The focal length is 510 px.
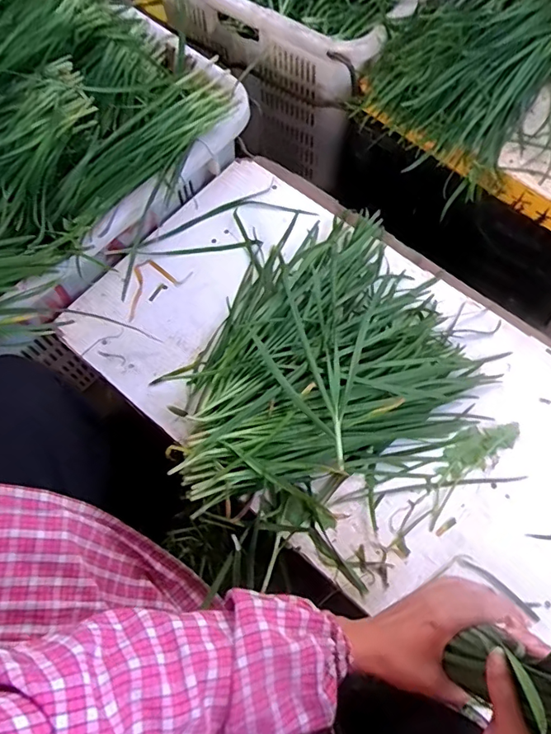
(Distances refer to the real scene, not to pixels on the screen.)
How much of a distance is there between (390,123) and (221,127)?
0.255 meters

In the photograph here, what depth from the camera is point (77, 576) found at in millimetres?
435

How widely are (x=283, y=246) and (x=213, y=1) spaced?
453mm

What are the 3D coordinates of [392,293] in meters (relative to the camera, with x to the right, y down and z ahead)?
(0.149, -0.094, 0.644)

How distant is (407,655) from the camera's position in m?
0.385

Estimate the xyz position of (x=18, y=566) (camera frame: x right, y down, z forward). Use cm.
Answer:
(-20.9, 16.2, 41.2)

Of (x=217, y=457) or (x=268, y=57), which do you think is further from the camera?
(x=268, y=57)

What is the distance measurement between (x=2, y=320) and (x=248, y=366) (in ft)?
0.915

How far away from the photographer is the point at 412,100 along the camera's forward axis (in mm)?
727

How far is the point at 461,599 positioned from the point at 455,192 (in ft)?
1.790

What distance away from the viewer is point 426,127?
723 millimetres

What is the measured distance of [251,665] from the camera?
1.148ft

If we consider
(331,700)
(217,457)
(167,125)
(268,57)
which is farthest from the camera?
(268,57)

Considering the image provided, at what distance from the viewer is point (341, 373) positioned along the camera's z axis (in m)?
0.554

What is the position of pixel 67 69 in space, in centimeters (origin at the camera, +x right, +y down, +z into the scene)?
(-27.5, -39.2, 66.6)

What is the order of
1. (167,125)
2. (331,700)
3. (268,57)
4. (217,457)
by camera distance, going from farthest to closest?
1. (268,57)
2. (167,125)
3. (217,457)
4. (331,700)

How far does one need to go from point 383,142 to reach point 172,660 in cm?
72.1

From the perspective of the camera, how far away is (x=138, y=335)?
2.058 feet

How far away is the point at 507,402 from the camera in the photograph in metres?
0.594

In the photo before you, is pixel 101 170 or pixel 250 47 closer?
pixel 101 170

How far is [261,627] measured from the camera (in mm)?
363

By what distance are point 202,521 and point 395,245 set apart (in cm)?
49.2

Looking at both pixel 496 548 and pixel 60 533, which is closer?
pixel 60 533
